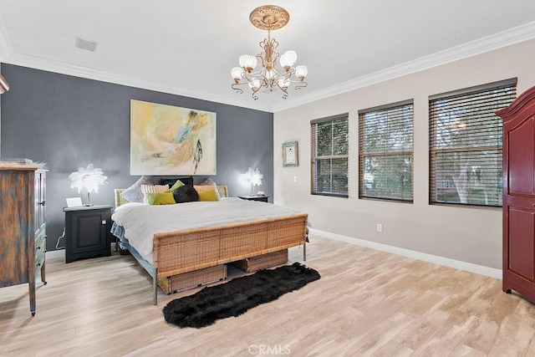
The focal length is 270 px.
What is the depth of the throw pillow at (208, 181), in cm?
526.2
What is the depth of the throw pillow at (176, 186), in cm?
468.4
